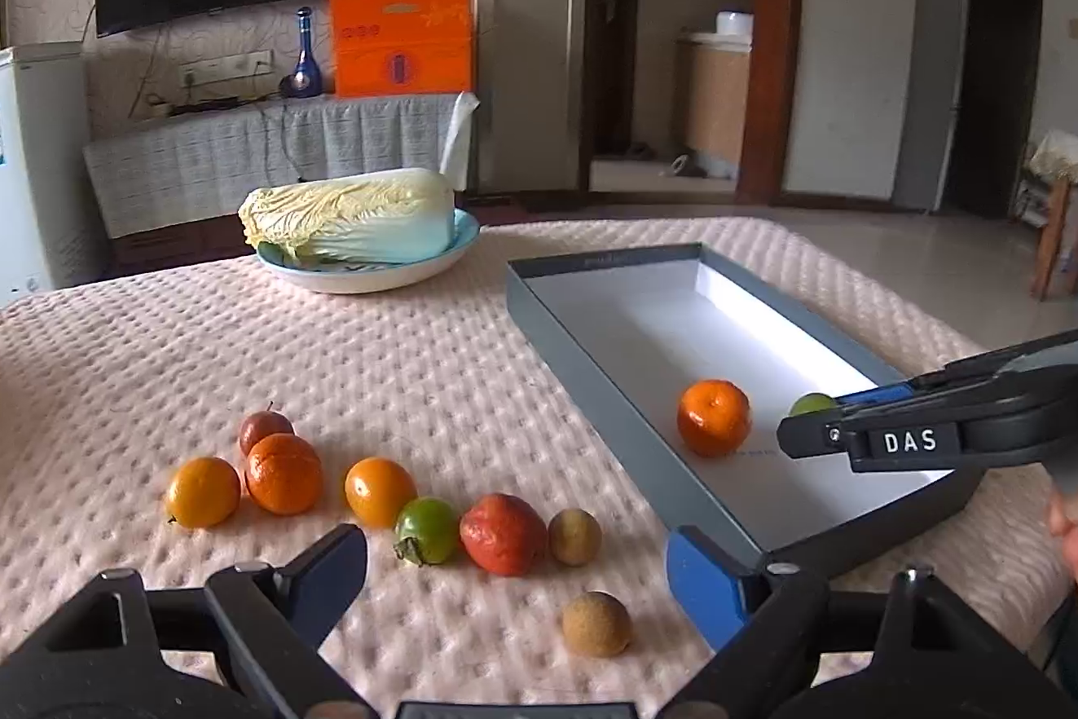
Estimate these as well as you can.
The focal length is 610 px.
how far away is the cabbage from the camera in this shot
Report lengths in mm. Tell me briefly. Close to 487 mm.
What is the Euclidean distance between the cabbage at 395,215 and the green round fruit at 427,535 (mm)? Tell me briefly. Roughly 327 mm in a straight line.
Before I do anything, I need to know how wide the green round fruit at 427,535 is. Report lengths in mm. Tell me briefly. My estimate is 26 mm.
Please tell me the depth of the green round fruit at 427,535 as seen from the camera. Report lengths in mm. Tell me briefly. About 241 mm.
